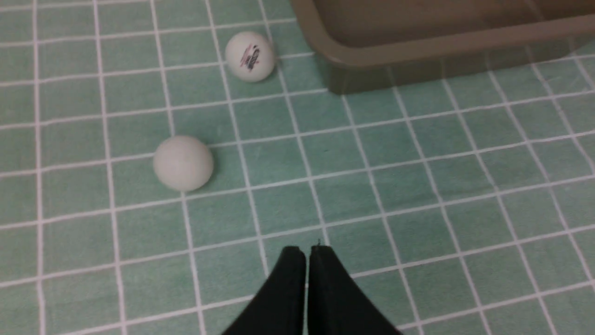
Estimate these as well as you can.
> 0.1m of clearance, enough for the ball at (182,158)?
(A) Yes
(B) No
(A)
